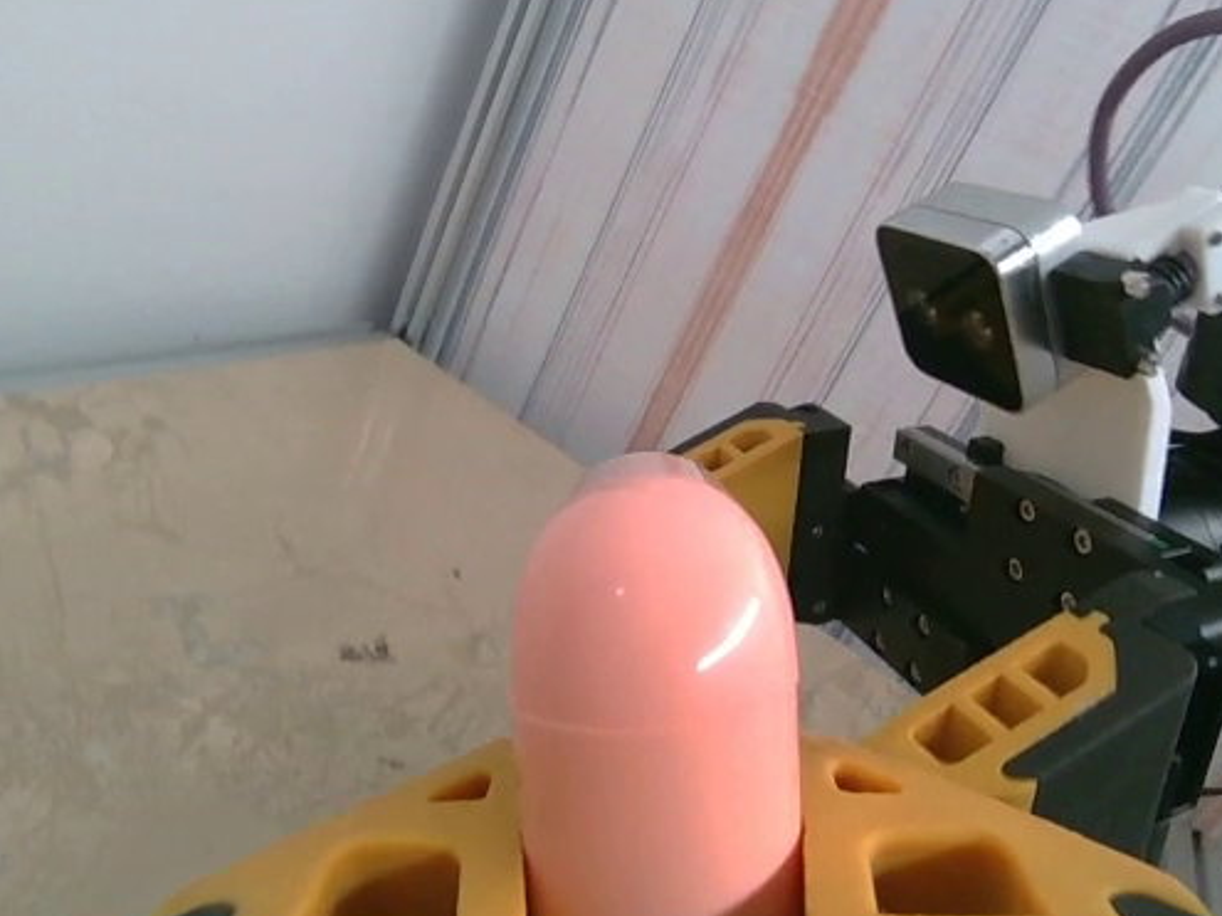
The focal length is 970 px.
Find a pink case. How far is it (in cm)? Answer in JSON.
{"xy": [655, 630], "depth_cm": 6.2}
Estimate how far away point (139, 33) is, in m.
0.607
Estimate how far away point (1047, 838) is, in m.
0.068
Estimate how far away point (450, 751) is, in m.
0.466
